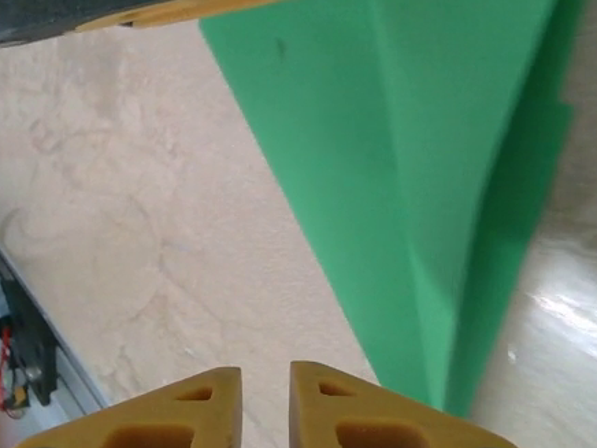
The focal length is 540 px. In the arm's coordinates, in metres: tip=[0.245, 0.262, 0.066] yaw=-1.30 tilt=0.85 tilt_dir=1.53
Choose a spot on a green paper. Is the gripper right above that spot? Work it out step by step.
Green paper: at (408, 118)
Spot straight below the gripper: (440, 296)
Gap right in the picture ~ -0.011 m
Gap up in the picture ~ 0.043 m
Picture right, in the arm's axes = (cos(yaw), sin(yaw)) = (cos(-1.30), sin(-1.30)) = (0.267, -0.964)
Picture up, in the arm's axes = (-sin(yaw), cos(yaw)) = (0.964, 0.267)
Move = gap right * picture right + gap up * picture up = -0.011 * (0.267, -0.964) + 0.043 * (0.964, 0.267) = (0.039, 0.022) m
New position = tip + move = (0.245, 0.262) + (0.039, 0.022) = (0.284, 0.284) m
Length of the move = sqrt(0.039**2 + 0.022**2) = 0.045 m
Lined up (within 0.02 m)? 0.045 >= 0.02, so no
